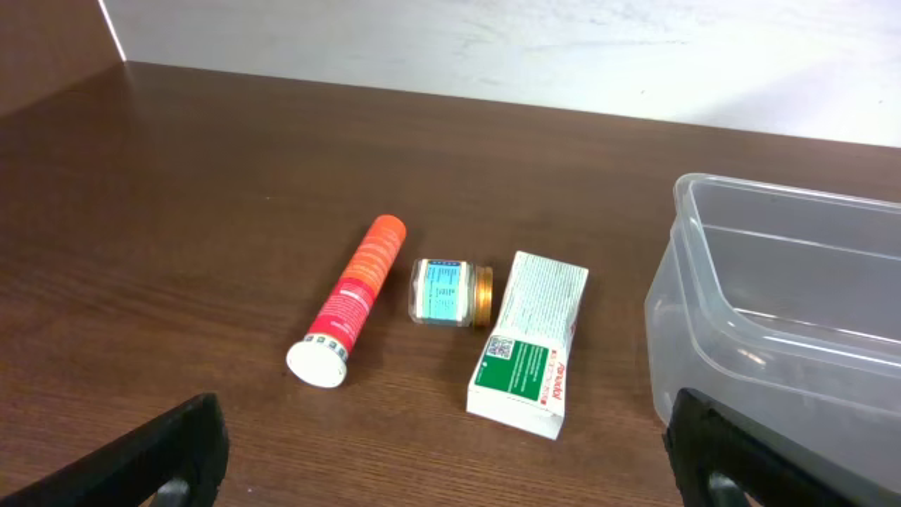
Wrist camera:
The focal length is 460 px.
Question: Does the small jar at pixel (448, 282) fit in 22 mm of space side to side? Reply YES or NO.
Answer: NO.

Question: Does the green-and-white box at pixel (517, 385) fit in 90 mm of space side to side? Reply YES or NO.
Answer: YES.

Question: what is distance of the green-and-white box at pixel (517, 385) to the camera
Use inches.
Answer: 9.5 in.

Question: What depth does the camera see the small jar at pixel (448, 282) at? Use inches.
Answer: 11.2 in.

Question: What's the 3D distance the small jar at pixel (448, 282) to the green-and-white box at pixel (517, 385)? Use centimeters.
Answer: 7.6 cm.

